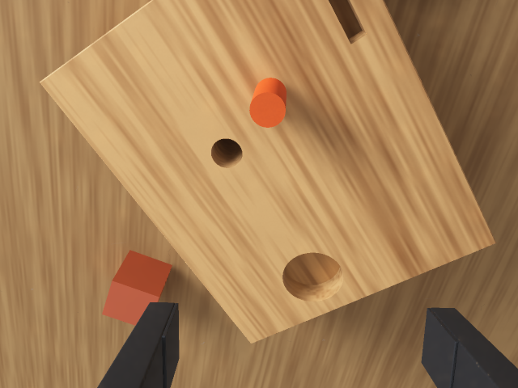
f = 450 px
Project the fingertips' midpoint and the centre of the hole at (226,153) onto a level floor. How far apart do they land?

about 2.2 in

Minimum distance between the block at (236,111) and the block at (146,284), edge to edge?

about 1.8 in

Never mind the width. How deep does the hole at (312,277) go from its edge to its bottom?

about 0.6 in

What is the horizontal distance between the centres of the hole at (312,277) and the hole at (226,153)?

about 3.1 in

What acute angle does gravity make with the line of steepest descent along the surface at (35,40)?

about 90 deg

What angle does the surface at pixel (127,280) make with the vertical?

about 1 deg

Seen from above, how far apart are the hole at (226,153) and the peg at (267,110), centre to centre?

about 1.3 in

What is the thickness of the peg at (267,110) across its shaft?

about 0.5 in

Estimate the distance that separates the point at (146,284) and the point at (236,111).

about 5.6 in

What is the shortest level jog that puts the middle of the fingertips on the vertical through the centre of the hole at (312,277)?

about 0.9 in

